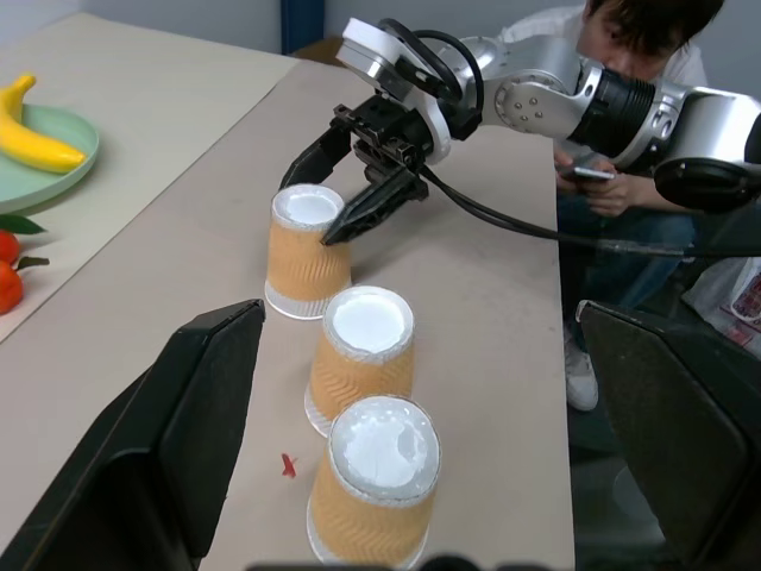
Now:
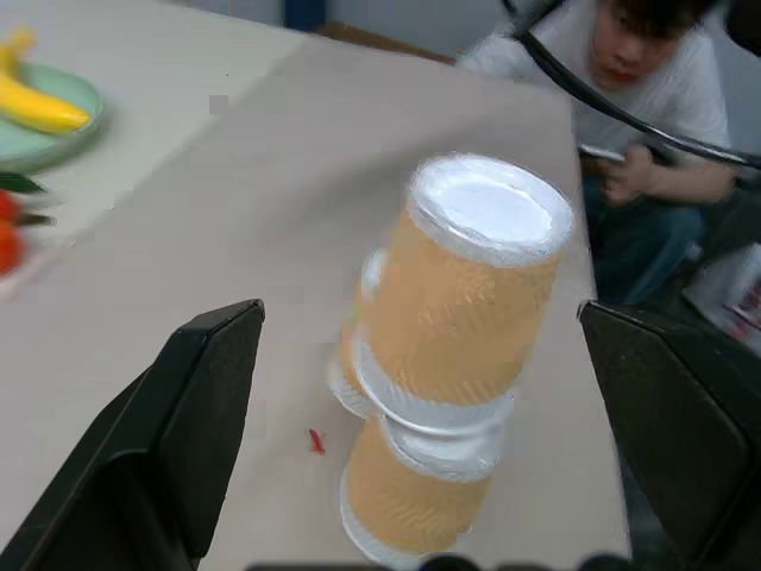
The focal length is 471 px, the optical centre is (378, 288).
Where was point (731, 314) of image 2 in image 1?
[731, 317]
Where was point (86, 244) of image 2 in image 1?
[81, 280]
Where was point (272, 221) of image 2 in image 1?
[255, 253]
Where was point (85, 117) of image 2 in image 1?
[81, 156]
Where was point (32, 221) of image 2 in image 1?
[31, 263]
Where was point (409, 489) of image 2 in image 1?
[357, 513]
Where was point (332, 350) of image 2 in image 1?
[306, 377]
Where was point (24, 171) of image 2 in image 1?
[24, 212]
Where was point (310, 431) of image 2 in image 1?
[283, 455]
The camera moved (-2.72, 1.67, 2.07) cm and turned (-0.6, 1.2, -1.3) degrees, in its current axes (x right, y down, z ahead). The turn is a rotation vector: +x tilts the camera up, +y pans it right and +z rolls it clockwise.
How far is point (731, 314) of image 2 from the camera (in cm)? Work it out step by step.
Match in image 1: (731, 317)
Lens distortion: too large to triangulate
Estimated depth: about 120.2 cm
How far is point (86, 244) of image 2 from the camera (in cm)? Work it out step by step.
Match in image 1: (81, 280)
Lens distortion: small
Without the rotation = (81, 280) rotated by (0.6, -1.2, 1.3) degrees = (67, 268)
Parallax in y = 268 - 244 = 24 px
Pixels from centre = 268 - 288 = -20 px
Depth = (focal length * move down - pixels from centre * move ahead) / parallax = (471 * 1.67 - (-20) * 2.07) / 24 = (786.57 - (-41.4)) / 24 = 827.97 / 24 = 34.5 cm
